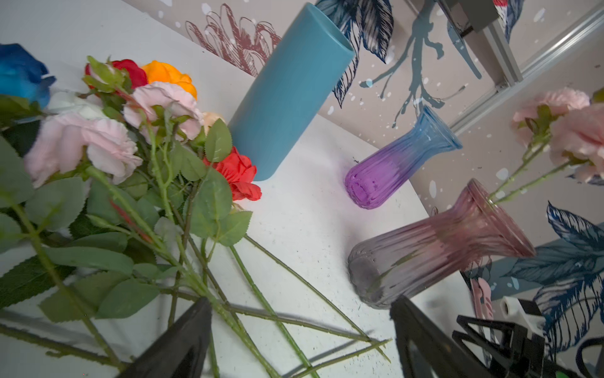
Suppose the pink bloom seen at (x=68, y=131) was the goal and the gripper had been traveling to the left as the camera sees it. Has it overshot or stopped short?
stopped short

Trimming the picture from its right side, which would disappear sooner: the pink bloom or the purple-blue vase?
the purple-blue vase

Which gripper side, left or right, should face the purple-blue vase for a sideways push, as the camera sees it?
right

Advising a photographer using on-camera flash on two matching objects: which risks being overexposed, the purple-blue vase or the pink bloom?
the pink bloom

